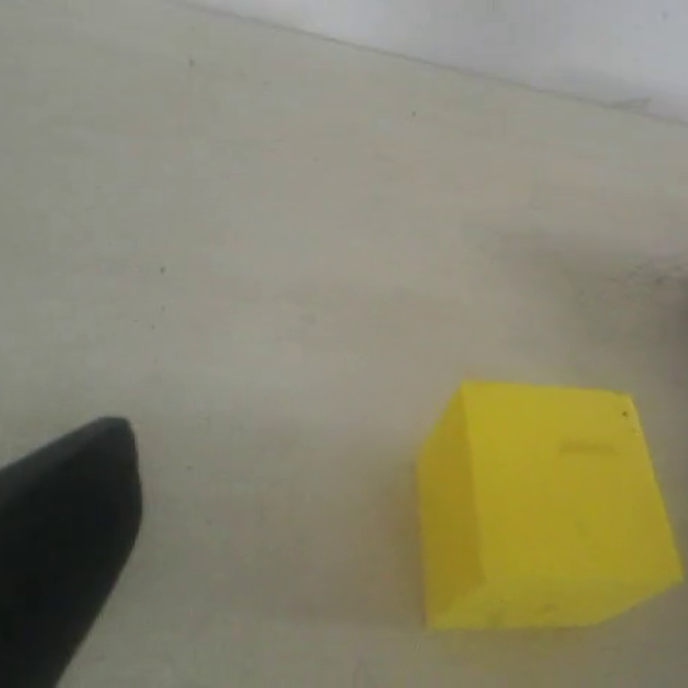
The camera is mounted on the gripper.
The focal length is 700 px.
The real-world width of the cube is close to 82 mm.
